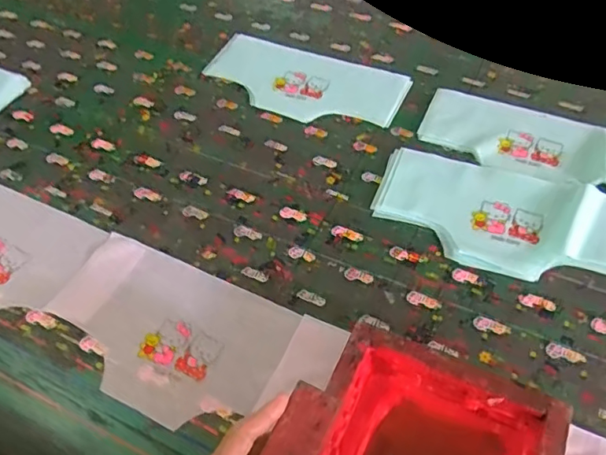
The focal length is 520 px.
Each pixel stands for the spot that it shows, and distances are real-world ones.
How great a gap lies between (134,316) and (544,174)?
553mm

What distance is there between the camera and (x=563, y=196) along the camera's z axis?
671 millimetres

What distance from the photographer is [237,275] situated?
622mm

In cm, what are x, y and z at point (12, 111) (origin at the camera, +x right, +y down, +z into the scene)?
(-45.5, -18.2, 81.7)

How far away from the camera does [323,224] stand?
66.5cm

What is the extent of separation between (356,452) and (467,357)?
0.517 ft

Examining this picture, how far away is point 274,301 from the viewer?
60.0cm

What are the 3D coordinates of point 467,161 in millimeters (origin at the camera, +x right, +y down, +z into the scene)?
(228, -91, 721)

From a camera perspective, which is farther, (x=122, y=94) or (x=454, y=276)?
(x=122, y=94)

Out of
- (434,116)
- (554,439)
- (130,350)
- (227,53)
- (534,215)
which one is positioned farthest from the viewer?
(227,53)

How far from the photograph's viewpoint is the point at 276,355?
1.815ft

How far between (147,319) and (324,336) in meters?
0.199

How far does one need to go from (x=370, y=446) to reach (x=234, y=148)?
44.5 centimetres

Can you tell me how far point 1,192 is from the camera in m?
0.718

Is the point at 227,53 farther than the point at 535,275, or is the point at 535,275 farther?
the point at 227,53

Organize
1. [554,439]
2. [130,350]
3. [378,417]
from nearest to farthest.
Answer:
[554,439] → [378,417] → [130,350]

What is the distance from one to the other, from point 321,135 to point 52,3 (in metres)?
0.658

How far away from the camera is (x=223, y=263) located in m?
0.632

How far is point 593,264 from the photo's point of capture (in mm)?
608

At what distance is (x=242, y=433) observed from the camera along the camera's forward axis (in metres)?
0.437

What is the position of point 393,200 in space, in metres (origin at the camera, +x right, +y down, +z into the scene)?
(0.117, -0.035, 0.675)

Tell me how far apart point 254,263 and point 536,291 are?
1.075ft
